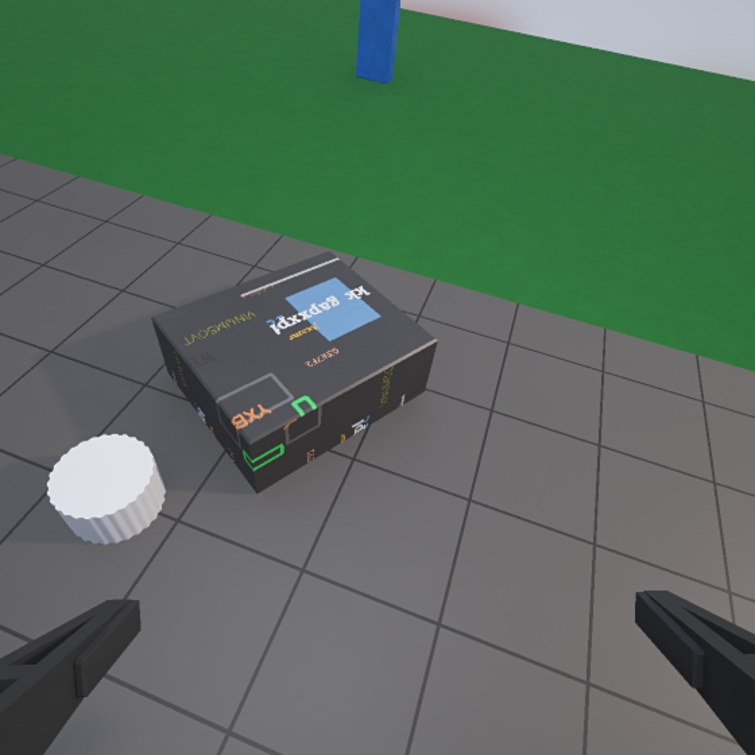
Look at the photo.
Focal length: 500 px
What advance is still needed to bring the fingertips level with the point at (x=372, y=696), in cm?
around 4.3 centimeters
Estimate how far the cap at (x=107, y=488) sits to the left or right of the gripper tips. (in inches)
3.3 inches left
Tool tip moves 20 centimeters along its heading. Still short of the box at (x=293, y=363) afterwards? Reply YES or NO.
NO
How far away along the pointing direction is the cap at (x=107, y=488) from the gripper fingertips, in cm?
around 6.2 centimeters
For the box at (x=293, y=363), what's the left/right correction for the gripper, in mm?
31 millimeters left
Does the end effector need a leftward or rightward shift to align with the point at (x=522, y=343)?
right
